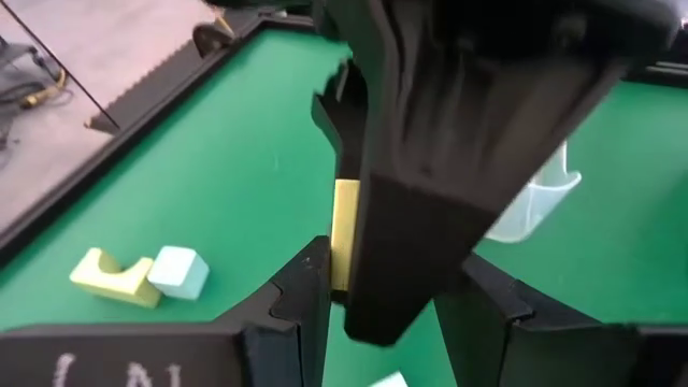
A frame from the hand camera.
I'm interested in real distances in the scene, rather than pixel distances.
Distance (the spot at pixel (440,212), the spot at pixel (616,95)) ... 17.5 inches.
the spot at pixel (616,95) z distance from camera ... 15.1 inches.
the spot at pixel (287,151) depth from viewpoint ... 14.8 inches.
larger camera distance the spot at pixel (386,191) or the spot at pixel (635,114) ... The spot at pixel (635,114).
